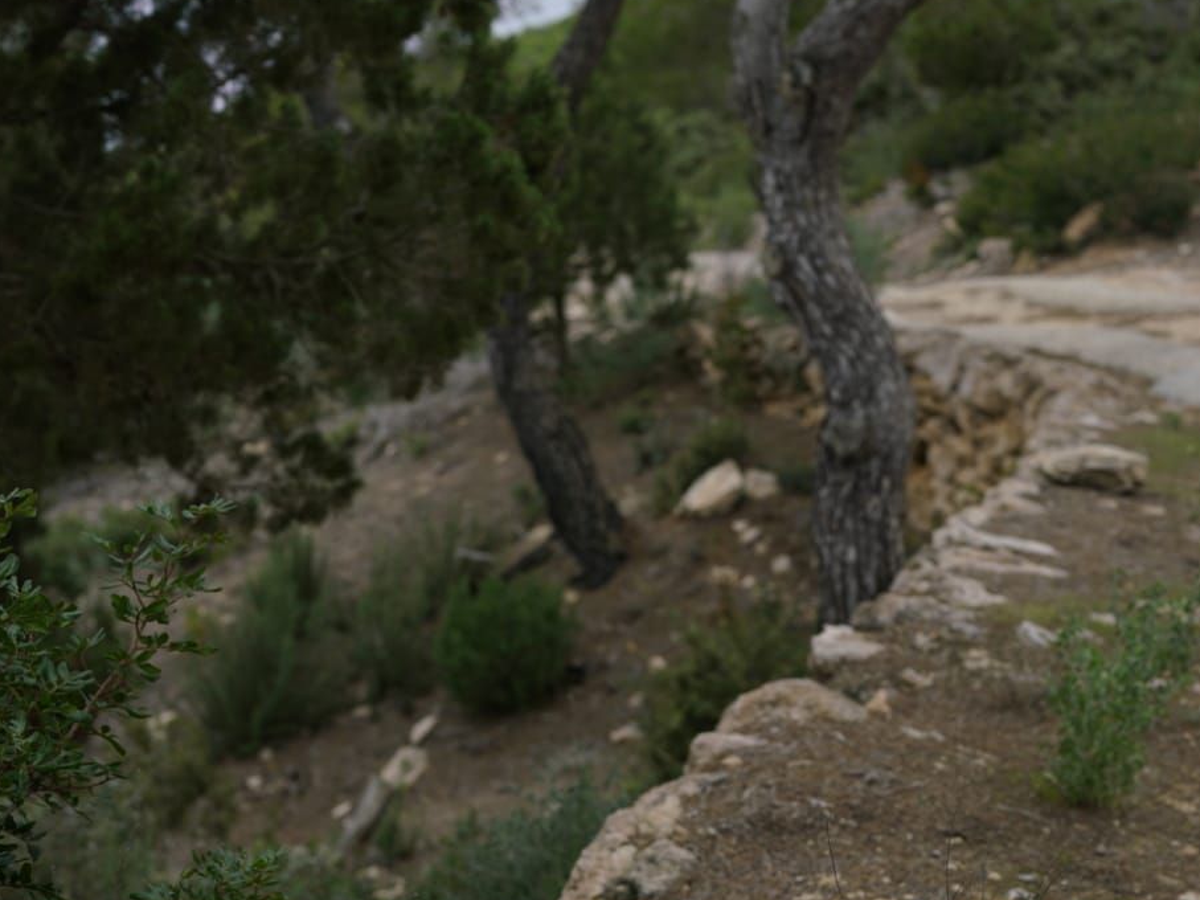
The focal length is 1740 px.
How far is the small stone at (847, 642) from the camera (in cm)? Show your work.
Opposite edges: (810, 648), (884, 646)
Physical size ≈ 22.4 cm
Size in the image = √((884 − 810)² + (648 − 646)²) = 74 px
Distance = focal length × physical size ÷ size in the image = 1740 × 22.4 ÷ 74 = 526.7 cm
